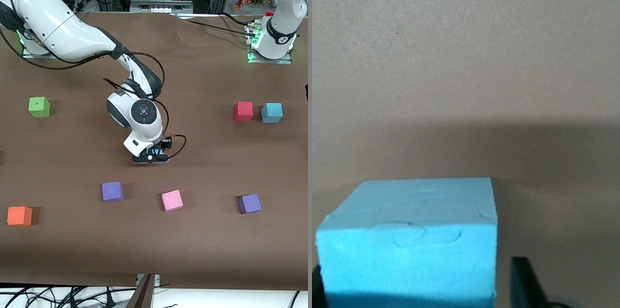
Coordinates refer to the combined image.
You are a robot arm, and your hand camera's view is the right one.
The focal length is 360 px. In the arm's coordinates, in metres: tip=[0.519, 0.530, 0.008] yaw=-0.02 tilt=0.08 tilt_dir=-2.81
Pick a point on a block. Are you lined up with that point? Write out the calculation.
Block: pixel (408, 278)
Spot straight below the gripper: (429, 270)
Offset right in the picture ≈ -0.001 m
Offset up in the picture ≈ 0.018 m (measured parallel to the ground, though from here the point appears below the landing spot)
Picture right, in the arm's axes = (cos(yaw), sin(yaw)) = (cos(-0.02), sin(-0.02)) = (1.000, -0.020)
Picture up, in the arm's axes = (-sin(yaw), cos(yaw)) = (0.020, 1.000)
Move = offset right · picture right + offset up · picture up = -0.001 · (1.000, -0.020) + 0.018 · (0.020, 1.000) = (-0.001, 0.018) m
Target = tip + move = (0.519, 0.530) + (-0.001, 0.018) = (0.518, 0.548) m
Distance to move = √((-0.001)² + 0.018²) = 0.018 m
Lined up (within 0.02 m)? 0.018 < 0.02, so yes
